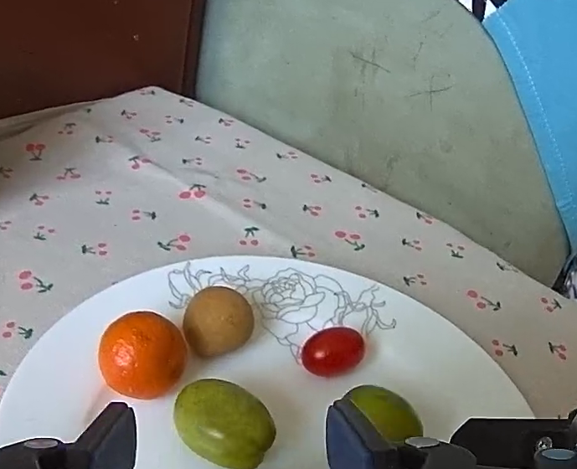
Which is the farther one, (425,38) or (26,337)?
(425,38)

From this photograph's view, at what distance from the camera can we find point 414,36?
38.1cm

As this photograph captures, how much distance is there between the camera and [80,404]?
8.24 inches

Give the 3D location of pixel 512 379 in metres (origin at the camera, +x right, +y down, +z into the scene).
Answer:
(0.104, 0.065, 0.270)

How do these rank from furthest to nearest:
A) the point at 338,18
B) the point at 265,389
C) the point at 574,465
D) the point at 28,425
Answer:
the point at 338,18 > the point at 265,389 > the point at 28,425 > the point at 574,465

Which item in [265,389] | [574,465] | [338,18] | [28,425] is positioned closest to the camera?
[574,465]

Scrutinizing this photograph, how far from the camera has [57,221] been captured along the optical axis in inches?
12.46

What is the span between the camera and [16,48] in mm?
362

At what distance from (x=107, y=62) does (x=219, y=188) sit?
0.488ft

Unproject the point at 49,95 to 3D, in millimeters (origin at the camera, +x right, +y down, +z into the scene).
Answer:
(-163, -97, 403)

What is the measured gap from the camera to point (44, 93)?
1.306ft

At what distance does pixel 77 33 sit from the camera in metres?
0.40

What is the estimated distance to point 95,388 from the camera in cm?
21.7

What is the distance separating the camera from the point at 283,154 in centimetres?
40.8

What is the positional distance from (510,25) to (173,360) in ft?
0.87

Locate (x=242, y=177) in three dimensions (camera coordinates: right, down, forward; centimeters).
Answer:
(-2.8, -3.4, 37.7)

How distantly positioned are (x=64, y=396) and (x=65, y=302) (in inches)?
2.58

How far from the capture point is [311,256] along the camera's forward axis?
31.9cm

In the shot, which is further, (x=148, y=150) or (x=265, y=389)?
(x=148, y=150)

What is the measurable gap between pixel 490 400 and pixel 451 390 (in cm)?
1.7

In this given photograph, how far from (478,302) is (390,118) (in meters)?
0.16

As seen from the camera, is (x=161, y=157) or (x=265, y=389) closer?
(x=265, y=389)

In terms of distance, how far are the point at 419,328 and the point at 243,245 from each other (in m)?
0.10
